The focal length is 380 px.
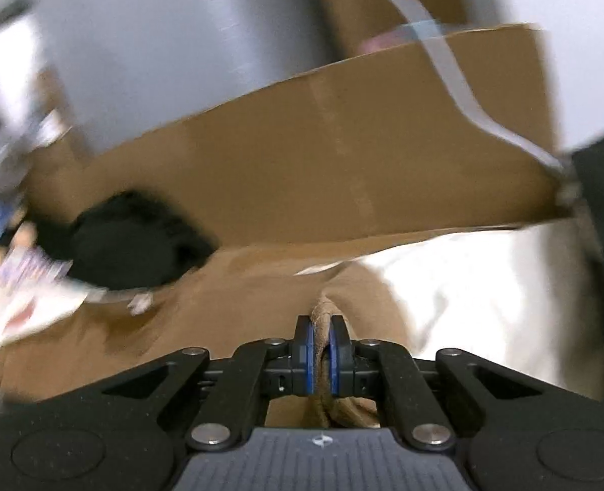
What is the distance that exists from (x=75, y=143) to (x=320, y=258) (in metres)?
0.574

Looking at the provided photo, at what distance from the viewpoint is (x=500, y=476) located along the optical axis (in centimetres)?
4.3

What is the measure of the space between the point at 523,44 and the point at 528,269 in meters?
0.202

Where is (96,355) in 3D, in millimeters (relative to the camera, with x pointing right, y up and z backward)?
(-261, -138, -410)

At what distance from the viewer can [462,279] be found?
29.3 centimetres

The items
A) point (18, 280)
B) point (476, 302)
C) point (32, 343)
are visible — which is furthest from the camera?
point (18, 280)

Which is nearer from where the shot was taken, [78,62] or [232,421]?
[232,421]

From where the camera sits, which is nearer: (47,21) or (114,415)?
(114,415)

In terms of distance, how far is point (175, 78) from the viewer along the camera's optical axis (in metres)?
0.508

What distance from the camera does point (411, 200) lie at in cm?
41.6

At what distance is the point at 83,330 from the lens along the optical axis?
466mm

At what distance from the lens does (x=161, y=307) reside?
418mm

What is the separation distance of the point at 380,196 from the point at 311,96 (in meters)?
0.140

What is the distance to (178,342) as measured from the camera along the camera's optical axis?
0.377 m

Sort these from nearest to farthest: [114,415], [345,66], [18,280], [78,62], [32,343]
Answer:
[114,415]
[345,66]
[32,343]
[78,62]
[18,280]

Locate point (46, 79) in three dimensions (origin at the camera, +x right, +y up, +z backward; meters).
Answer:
(-0.545, 0.341, -0.598)

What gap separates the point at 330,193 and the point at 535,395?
0.405 meters

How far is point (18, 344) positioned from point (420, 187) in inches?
24.99

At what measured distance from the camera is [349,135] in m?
0.397

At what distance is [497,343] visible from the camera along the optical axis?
23.4cm

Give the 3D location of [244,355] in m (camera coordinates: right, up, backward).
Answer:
(-0.015, -0.028, -0.092)

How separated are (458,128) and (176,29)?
1.351 ft

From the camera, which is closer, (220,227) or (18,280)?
(220,227)
